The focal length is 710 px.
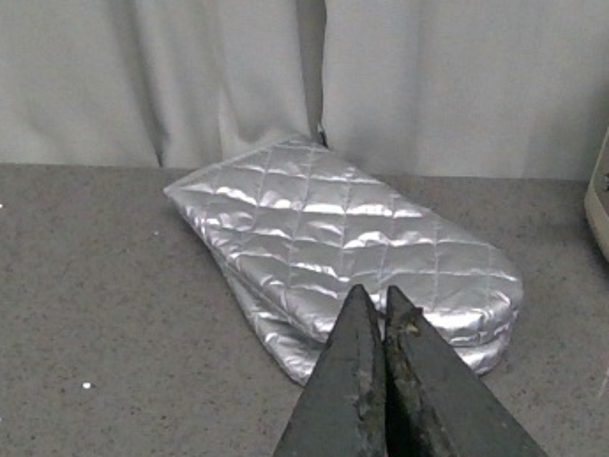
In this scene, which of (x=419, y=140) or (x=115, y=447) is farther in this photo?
(x=419, y=140)

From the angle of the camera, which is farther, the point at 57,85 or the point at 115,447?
the point at 57,85

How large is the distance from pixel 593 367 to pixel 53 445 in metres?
0.349

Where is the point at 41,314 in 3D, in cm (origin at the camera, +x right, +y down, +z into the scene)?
(-18.7, 6.1, 50.3)

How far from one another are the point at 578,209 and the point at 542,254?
3.37 inches

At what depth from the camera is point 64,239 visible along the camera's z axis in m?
0.574

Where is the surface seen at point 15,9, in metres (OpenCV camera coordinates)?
(-0.243, -0.184, 0.575)

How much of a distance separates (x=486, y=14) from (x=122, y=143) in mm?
345

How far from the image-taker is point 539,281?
0.551 metres

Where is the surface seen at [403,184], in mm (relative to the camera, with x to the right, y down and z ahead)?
(92, -42, 659)

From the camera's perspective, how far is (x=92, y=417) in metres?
0.433

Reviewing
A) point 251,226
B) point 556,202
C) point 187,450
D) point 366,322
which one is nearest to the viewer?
point 366,322

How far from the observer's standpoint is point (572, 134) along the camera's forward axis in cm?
63.5

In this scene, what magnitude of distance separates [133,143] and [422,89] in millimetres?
271

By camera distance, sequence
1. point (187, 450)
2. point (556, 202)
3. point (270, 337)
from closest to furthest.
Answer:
1. point (187, 450)
2. point (270, 337)
3. point (556, 202)

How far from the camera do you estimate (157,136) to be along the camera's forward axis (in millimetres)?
661

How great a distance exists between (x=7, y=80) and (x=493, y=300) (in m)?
0.453

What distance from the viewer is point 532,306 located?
1.734ft

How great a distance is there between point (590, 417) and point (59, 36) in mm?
499

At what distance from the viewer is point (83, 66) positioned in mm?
605

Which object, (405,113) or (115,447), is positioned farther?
(405,113)

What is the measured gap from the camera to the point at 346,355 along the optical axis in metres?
0.083

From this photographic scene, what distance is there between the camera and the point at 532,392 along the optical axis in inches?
18.25
